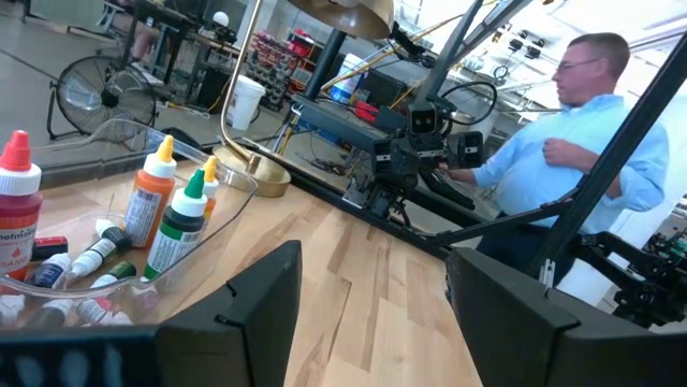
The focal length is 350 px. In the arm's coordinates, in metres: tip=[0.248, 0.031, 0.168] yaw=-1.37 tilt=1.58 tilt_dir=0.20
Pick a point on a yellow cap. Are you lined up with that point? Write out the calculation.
Yellow cap: pixel (165, 149)
Where the gripper would land if lowered straight down: below the image
Error right in the image ≈ -0.163 m
Error up in the image ≈ 0.236 m
Image right, in the arm's axes = (cos(yaw), sin(yaw)) = (cos(-1.37), sin(-1.37)) = (0.199, -0.980)
Image up, in the arm's axes = (-sin(yaw), cos(yaw)) = (0.980, 0.199)
Move = error right · image right + error up · image up = -0.163 · (0.199, -0.980) + 0.236 · (0.980, 0.199) = (0.199, 0.207) m
Target = tip + move = (0.248, 0.031) + (0.199, 0.207) = (0.447, 0.238) m
Distance to move = √(0.199² + 0.207²) = 0.287 m
Lined up (within 0.02 m)? 0.287 ≥ 0.02, so no
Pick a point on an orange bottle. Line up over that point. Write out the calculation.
Orange bottle: pixel (154, 184)
Where the gripper would land if lowered straight down: below the image
Error right in the image ≈ -0.160 m
Error up in the image ≈ 0.223 m
Image right, in the arm's axes = (cos(yaw), sin(yaw)) = (cos(-1.37), sin(-1.37)) = (0.199, -0.980)
Image up, in the arm's axes = (-sin(yaw), cos(yaw)) = (0.980, 0.199)
Move = error right · image right + error up · image up = -0.160 · (0.199, -0.980) + 0.223 · (0.980, 0.199) = (0.187, 0.201) m
Target = tip + move = (0.248, 0.031) + (0.187, 0.201) = (0.435, 0.232) m
Distance to move = √(0.187² + 0.201²) = 0.275 m
Lined up before the move (within 0.02 m)? 0.275 ≥ 0.02, so no
